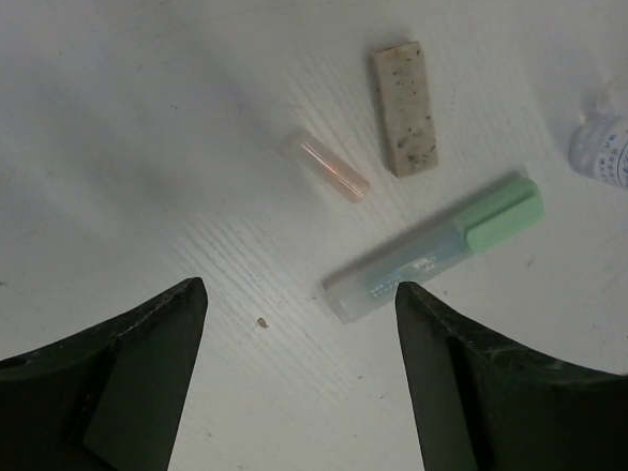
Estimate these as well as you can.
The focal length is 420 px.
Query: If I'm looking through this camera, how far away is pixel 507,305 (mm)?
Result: 247 mm
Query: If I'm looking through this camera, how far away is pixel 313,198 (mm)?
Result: 197 mm
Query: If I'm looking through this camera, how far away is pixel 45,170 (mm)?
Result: 169 mm
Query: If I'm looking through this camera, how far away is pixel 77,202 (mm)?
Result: 176 mm
